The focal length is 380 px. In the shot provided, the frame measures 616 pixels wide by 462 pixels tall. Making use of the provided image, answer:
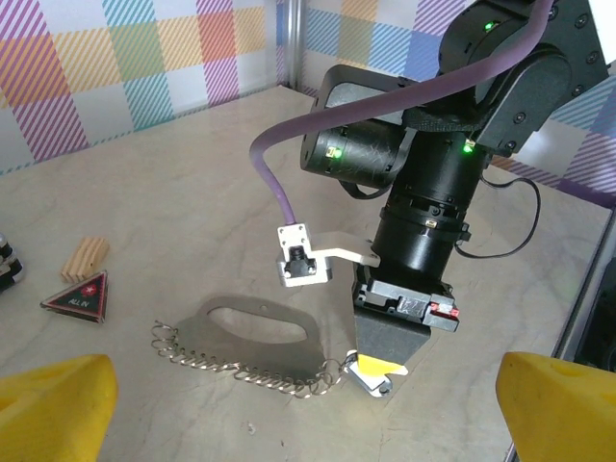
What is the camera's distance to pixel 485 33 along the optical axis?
0.22 metres

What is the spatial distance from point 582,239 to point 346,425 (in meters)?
0.43

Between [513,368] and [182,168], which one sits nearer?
[513,368]

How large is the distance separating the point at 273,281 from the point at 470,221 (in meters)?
0.30

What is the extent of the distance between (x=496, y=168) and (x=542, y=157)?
0.331 feet

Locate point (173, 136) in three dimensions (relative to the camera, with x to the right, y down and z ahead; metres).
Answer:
(-0.234, -0.175, 0.684)

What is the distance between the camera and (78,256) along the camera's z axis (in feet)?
1.37

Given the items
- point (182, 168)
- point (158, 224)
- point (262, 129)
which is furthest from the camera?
point (262, 129)

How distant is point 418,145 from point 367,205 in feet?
0.97

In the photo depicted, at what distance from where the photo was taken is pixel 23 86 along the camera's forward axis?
1.829 feet

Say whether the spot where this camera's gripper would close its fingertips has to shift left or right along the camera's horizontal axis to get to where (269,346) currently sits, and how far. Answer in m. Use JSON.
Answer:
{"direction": "left", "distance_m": 0.032}

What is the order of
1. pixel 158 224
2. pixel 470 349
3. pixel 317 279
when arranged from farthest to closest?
pixel 158 224, pixel 470 349, pixel 317 279

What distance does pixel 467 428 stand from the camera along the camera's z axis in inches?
12.10

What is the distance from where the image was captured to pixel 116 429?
0.962 ft

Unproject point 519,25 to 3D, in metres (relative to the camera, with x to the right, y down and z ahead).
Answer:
(0.116, -0.111, 0.200)

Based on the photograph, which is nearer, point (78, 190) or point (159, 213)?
point (159, 213)

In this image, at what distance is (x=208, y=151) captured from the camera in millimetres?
645

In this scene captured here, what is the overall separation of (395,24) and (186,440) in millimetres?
786

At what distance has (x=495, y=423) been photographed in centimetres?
31.2

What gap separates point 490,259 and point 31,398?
49.0 centimetres

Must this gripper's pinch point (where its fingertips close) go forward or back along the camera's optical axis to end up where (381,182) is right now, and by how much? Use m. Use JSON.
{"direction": "forward", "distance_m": 0.155}

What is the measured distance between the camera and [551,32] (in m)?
0.19

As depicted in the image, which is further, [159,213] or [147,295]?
[159,213]

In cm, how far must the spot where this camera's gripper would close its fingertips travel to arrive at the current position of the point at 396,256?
18.5

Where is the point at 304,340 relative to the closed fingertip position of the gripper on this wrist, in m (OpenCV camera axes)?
(0.001, 0.069, 0.273)

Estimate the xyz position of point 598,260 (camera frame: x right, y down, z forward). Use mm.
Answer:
(376, 36, 475)

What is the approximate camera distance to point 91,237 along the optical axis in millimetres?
443
